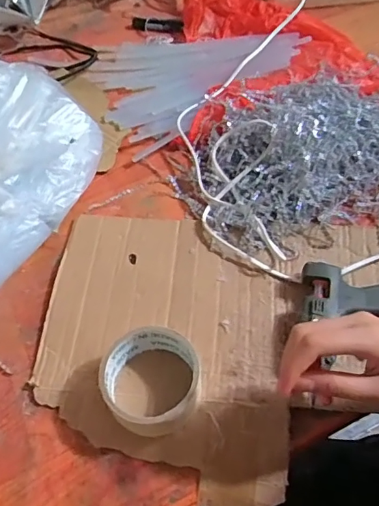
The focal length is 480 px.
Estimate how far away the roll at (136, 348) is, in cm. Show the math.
Edge pixels: (149, 326), (149, 437)
Physical size: about 9.6 cm
Apparent size = 437 - 326 = 111 px
Depth = focal length * physical size / apparent size = 480 * 9.6 / 111 = 41.5 cm
